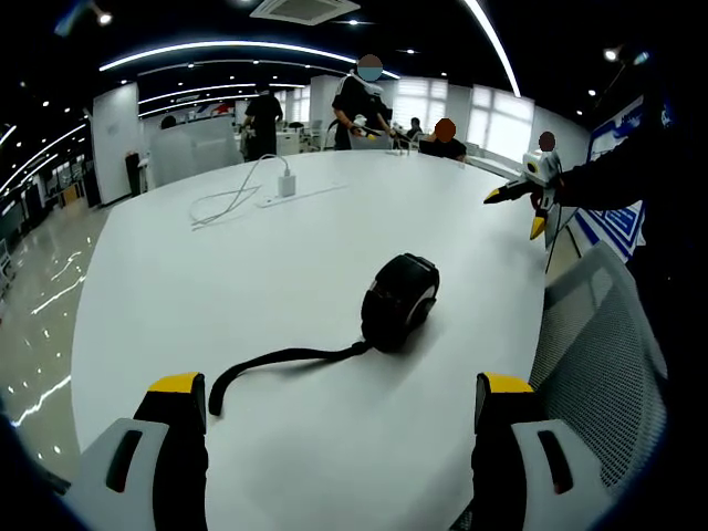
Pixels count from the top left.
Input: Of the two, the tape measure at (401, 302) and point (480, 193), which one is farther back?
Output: Point (480, 193).
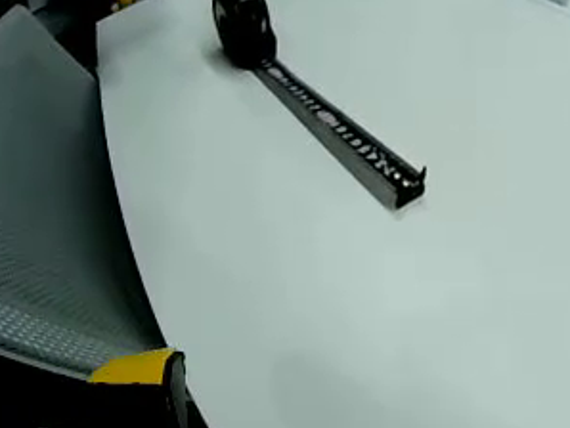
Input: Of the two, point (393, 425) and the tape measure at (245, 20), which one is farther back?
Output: The tape measure at (245, 20).
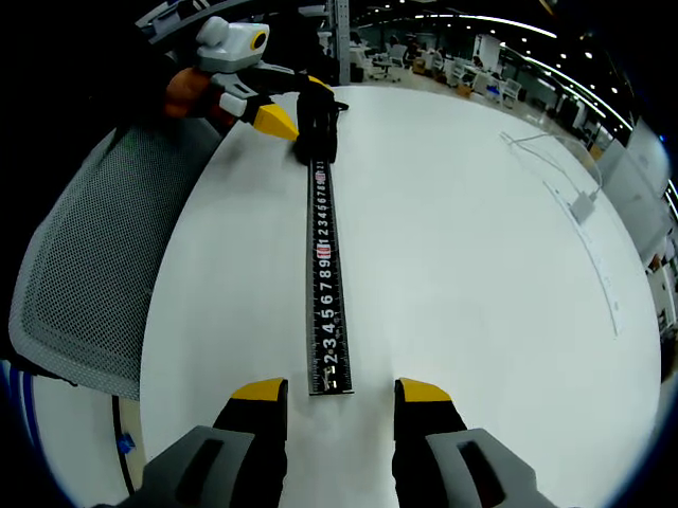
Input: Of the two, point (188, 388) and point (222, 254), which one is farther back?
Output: Point (222, 254).
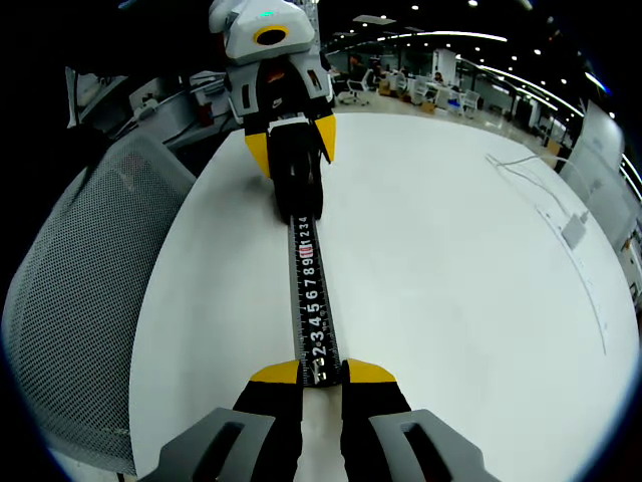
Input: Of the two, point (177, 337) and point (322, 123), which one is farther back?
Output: Point (322, 123).
